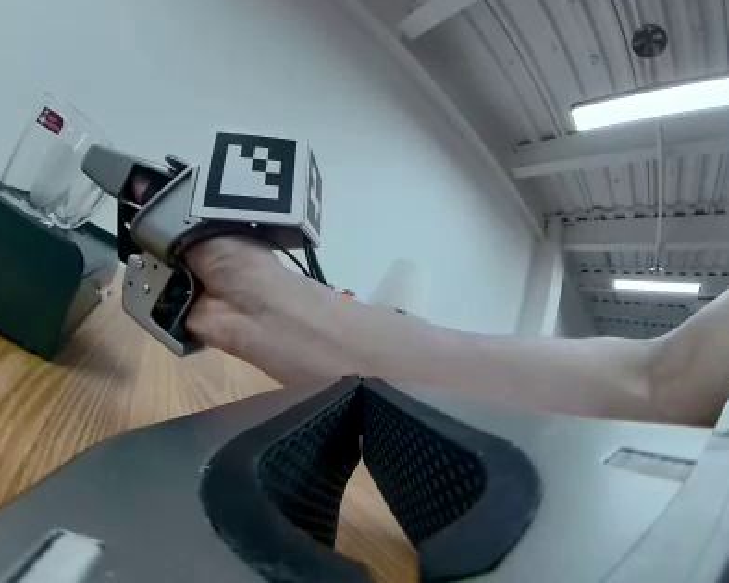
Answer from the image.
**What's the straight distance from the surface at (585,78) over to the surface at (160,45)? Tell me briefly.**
The surface at (585,78) and the surface at (160,45) are 260.2 cm apart.

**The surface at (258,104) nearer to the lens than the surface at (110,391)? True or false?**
false

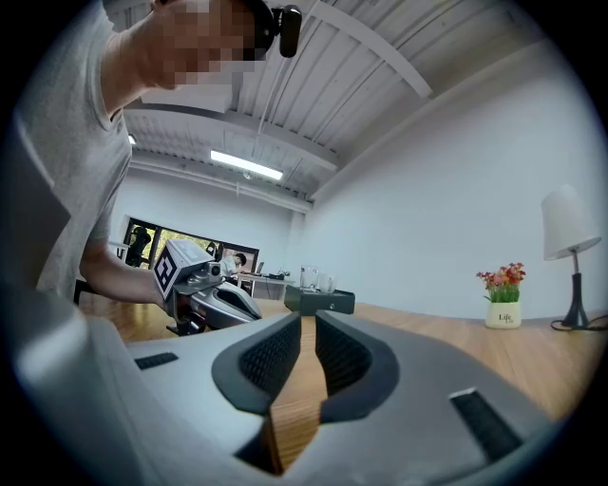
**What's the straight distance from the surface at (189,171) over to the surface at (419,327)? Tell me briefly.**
The surface at (189,171) and the surface at (419,327) are 378.8 cm apart.

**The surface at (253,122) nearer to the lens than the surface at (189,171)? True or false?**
true

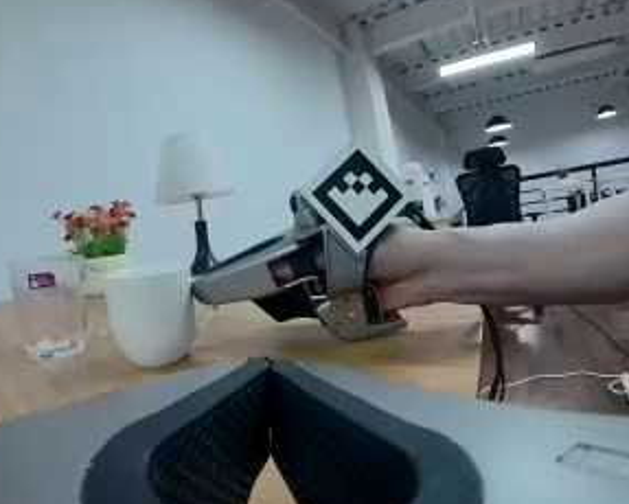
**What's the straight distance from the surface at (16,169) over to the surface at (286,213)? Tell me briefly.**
The surface at (16,169) and the surface at (286,213) are 153.1 cm apart.

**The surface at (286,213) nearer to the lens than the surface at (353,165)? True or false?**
false

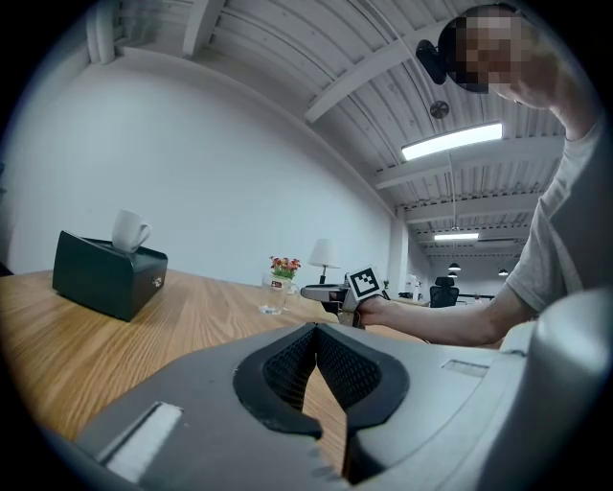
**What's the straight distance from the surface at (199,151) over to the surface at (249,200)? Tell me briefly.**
The surface at (199,151) and the surface at (249,200) are 63.5 cm apart.

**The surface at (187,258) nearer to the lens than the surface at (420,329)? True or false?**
false

